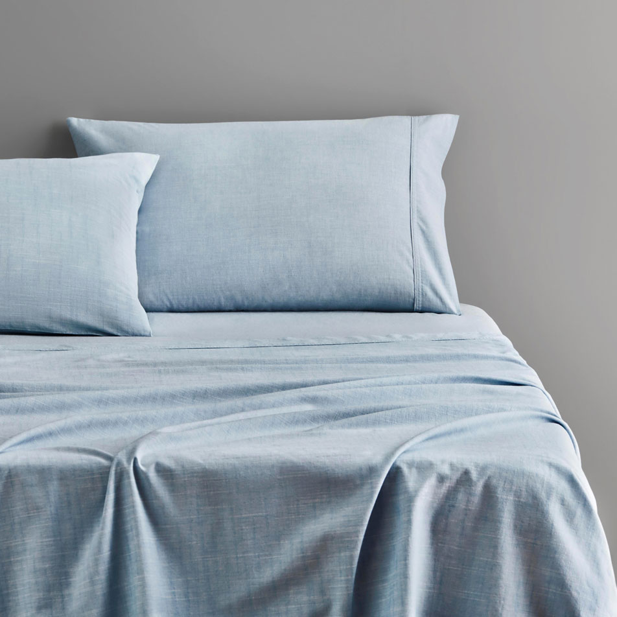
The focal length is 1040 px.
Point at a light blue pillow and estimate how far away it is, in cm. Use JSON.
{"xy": [291, 212], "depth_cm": 190.3}
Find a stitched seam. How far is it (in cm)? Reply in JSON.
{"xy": [415, 215], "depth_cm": 193.4}
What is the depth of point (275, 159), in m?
1.95
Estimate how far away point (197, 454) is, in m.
1.28
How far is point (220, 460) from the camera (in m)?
1.27
